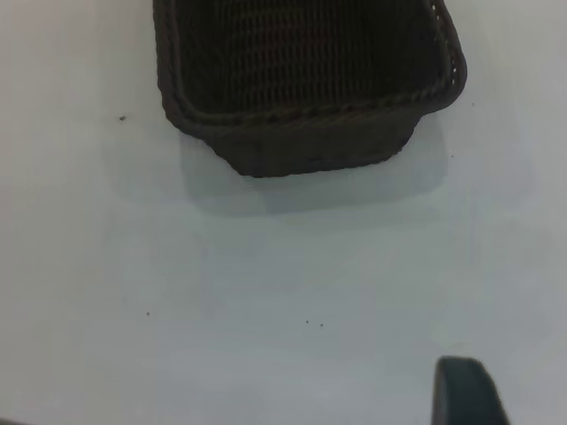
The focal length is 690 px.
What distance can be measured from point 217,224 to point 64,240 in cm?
10.8

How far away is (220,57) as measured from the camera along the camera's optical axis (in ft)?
1.856

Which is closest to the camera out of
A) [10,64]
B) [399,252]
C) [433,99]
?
[433,99]

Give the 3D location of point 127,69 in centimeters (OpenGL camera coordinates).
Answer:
(-12.8, 11.8, -57.8)

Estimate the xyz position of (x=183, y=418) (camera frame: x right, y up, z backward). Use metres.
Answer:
(-0.062, -0.128, -0.425)

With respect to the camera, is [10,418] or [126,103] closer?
[10,418]

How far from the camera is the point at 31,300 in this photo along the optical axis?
468 millimetres

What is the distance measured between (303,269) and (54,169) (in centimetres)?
20.4

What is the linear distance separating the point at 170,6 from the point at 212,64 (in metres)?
0.083

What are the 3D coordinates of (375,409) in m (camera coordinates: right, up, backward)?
(0.058, -0.124, -0.427)

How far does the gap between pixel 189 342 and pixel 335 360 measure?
96mm

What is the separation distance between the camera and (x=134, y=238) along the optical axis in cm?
49.3

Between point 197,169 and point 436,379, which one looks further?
point 197,169

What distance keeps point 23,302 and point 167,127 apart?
0.171 m

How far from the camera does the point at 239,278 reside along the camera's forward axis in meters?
0.477

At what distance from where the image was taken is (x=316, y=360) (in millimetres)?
444

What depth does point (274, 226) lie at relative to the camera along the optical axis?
19.64 inches

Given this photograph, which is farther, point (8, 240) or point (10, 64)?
point (10, 64)

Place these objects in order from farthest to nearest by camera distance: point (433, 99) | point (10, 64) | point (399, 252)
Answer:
point (10, 64), point (399, 252), point (433, 99)

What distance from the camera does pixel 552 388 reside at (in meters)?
0.434

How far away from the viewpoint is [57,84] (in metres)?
0.570

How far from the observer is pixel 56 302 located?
46.8 cm

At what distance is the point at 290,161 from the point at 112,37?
0.718ft
